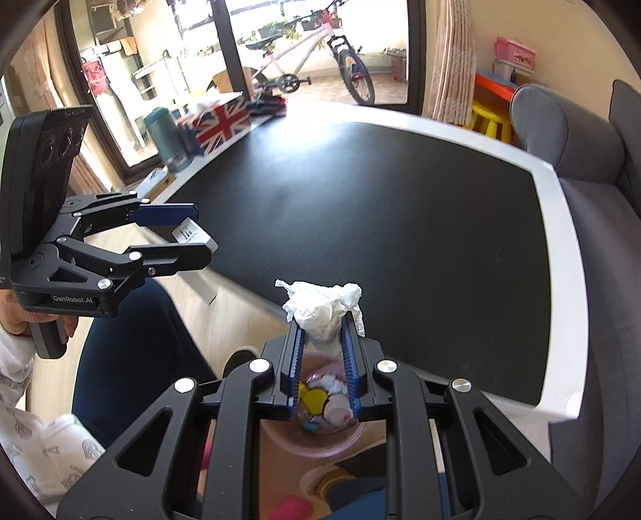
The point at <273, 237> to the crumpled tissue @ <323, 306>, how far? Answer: 20.8 centimeters
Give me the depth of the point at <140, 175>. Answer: 145.3 centimeters
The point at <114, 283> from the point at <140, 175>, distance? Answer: 198.2 centimeters
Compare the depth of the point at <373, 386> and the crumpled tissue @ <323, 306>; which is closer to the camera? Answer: the point at <373, 386>
